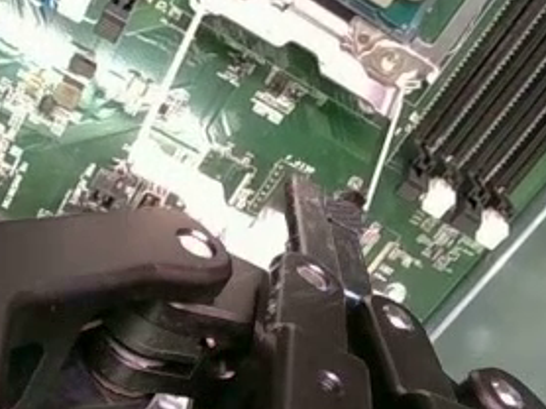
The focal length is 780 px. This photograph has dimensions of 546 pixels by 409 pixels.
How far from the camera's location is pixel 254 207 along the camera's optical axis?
0.809ft

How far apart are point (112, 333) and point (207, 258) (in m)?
0.02

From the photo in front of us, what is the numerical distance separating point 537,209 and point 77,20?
0.15 m

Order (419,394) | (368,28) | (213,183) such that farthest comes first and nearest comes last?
(213,183), (368,28), (419,394)

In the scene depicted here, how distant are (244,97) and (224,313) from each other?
126mm

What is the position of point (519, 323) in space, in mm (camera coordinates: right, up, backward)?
(73, -35, -229)

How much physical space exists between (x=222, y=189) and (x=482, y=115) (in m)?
0.08

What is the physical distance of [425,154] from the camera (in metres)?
0.23

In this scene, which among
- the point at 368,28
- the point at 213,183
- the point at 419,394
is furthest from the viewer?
the point at 213,183

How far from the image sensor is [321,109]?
0.763ft

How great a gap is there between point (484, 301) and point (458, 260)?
0.65 inches

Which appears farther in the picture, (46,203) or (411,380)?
(46,203)

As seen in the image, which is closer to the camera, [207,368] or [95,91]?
[207,368]

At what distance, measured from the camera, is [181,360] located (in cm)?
11.1

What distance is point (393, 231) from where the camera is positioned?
25.2 centimetres

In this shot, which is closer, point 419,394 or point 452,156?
point 419,394

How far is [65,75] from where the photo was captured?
0.738ft

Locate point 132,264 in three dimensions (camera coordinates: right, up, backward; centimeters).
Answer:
(-1.9, -0.8, -10.2)

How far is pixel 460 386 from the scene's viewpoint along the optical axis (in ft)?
0.40

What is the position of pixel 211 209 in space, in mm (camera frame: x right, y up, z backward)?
(-20, -2, -246)

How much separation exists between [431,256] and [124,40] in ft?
0.39

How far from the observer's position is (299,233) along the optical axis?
146mm

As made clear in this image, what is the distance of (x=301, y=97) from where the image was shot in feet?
0.76
